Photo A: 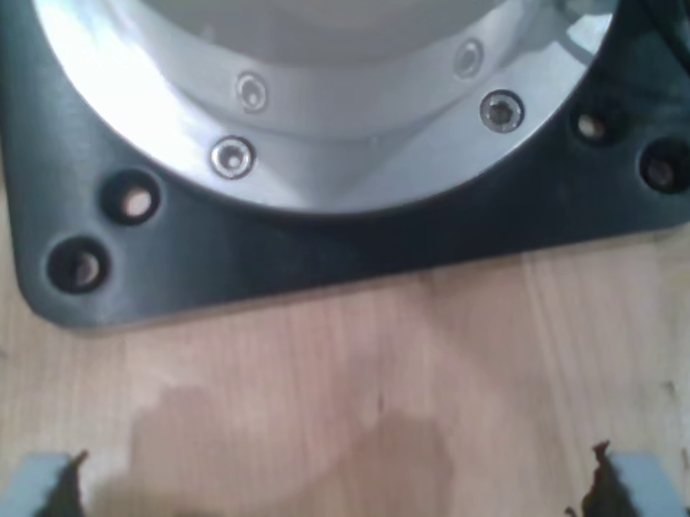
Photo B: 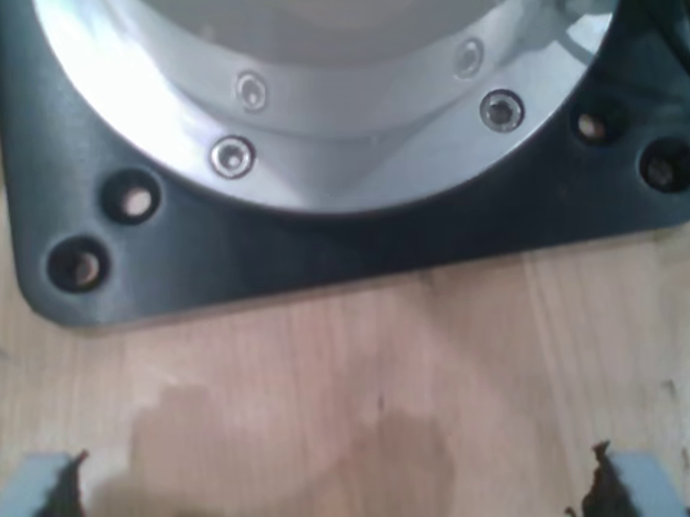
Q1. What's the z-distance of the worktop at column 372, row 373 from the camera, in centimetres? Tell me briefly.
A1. Looks like 18 cm.

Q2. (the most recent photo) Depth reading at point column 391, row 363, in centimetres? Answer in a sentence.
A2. The camera is 18 cm from point column 391, row 363.

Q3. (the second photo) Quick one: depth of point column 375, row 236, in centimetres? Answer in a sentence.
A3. Its depth is about 18 cm.

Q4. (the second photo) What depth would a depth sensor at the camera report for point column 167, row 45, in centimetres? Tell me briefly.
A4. Looks like 16 cm.

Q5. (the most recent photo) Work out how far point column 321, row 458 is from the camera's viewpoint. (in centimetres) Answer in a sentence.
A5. Its depth is about 18 cm.

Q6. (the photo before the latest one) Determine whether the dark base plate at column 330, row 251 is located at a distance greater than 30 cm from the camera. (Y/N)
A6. N

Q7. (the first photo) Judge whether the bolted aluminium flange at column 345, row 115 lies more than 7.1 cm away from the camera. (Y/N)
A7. Y

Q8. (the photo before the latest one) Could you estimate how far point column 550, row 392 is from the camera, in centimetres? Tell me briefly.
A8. 18 cm or so.

